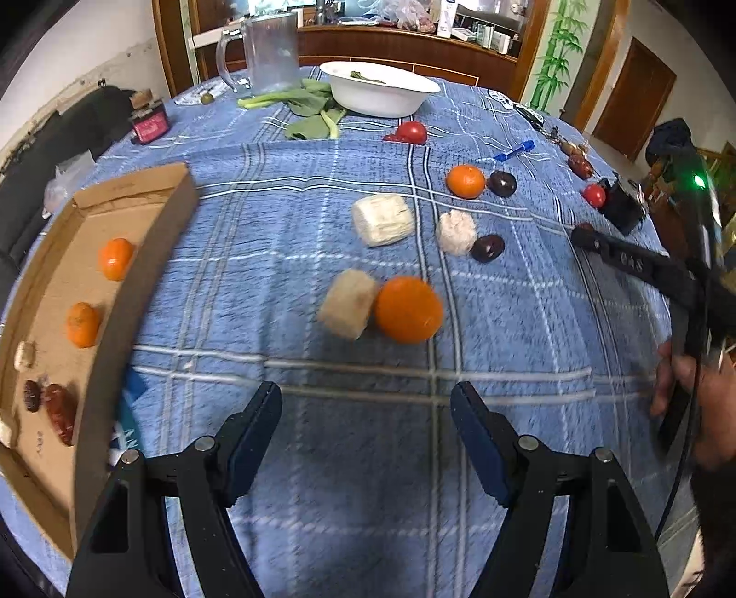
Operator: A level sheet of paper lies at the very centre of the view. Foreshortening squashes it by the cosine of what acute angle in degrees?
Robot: 30°
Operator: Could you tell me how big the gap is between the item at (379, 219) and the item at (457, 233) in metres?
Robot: 0.020 m
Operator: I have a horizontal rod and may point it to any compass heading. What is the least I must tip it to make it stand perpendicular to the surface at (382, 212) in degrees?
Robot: 70°
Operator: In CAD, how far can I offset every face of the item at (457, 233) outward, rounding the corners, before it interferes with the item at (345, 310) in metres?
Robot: 0.065 m
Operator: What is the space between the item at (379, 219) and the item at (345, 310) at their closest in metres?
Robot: 0.032 m
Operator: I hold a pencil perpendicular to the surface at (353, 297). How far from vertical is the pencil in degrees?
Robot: 3°
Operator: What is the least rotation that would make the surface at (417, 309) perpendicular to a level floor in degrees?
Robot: 71°
